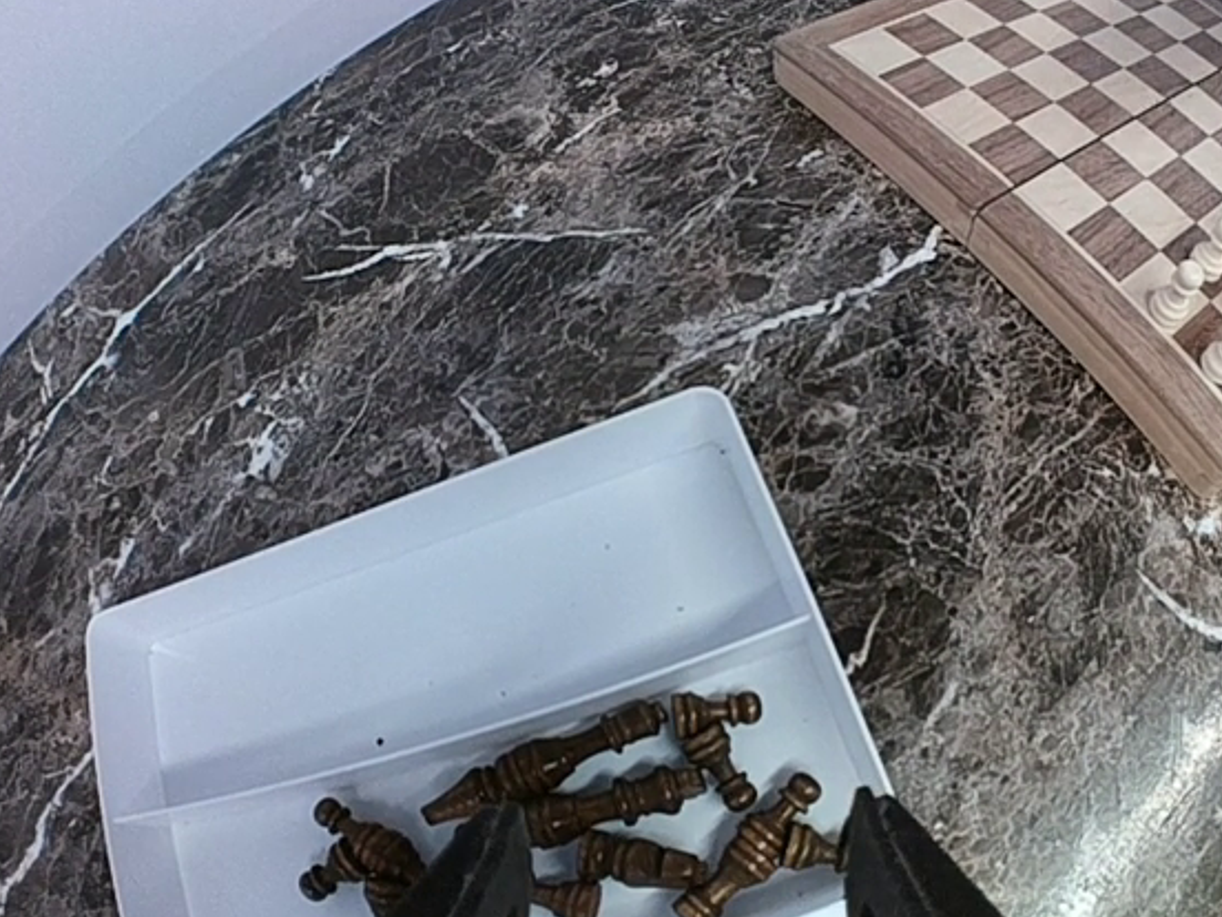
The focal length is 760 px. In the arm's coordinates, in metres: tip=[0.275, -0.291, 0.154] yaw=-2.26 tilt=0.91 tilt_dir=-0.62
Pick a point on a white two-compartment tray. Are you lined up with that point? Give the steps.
White two-compartment tray: pixel (357, 663)
Going straight down, the gripper lands at: (729, 819)
Offset right in the image ≈ -0.132 m
Offset up in the image ≈ 0.050 m
Image right, in the arm's axes = (cos(yaw), sin(yaw)) = (cos(-2.26), sin(-2.26)) = (-0.636, -0.772)
Image up, in the arm's axes = (-sin(yaw), cos(yaw)) = (0.772, -0.636)
Move = offset right · image right + offset up · image up = -0.132 · (-0.636, -0.772) + 0.050 · (0.772, -0.636) = (0.123, 0.070) m
New position = tip + move = (0.275, -0.291) + (0.123, 0.070) = (0.398, -0.221) m
Length of the move = √(0.123² + 0.070²) = 0.142 m
Lined up (within 0.02 m)? 0.142 ≥ 0.02, so no
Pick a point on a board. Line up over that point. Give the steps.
Board: pixel (1070, 105)
Going straight down, the gripper lands at: (729, 819)
Offset right in the image ≈ 0.178 m
Offset up in the image ≈ 0.280 m
Image right, in the arm's axes = (cos(yaw), sin(yaw)) = (cos(-2.26), sin(-2.26)) = (-0.636, -0.772)
Image up, in the arm's axes = (-sin(yaw), cos(yaw)) = (0.772, -0.636)
Move = offset right · image right + offset up · image up = 0.178 · (-0.636, -0.772) + 0.280 · (0.772, -0.636) = (0.103, -0.315) m
New position = tip + move = (0.275, -0.291) + (0.103, -0.315) = (0.378, -0.606) m
Length of the move = √(0.103² + (-0.315)²) = 0.331 m
Lined up already (within 0.02 m)? 0.331 ≥ 0.02, so no
